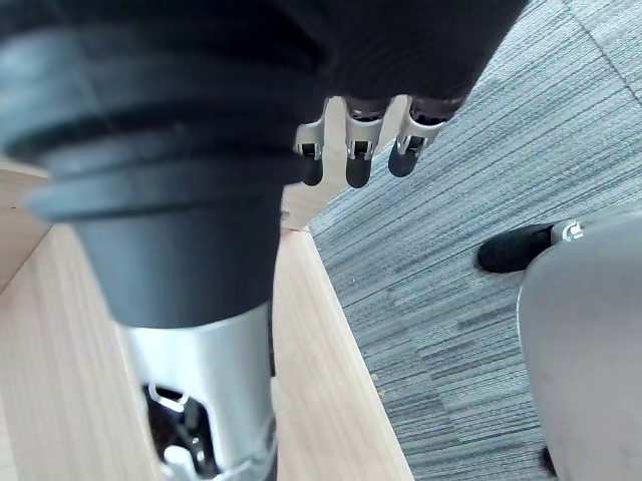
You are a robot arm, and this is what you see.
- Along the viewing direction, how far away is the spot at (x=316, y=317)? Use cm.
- It's roughly 63.6 centimeters from the lens.
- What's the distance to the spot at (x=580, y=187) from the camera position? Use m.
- Roughly 0.476 meters from the viewpoint.
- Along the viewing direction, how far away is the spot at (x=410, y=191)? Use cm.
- Somewhere near 61.5 centimeters.
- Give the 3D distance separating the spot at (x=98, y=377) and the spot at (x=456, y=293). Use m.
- It's about 0.561 meters.
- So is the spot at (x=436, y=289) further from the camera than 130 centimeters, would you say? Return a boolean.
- False
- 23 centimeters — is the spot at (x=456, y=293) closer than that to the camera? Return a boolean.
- False
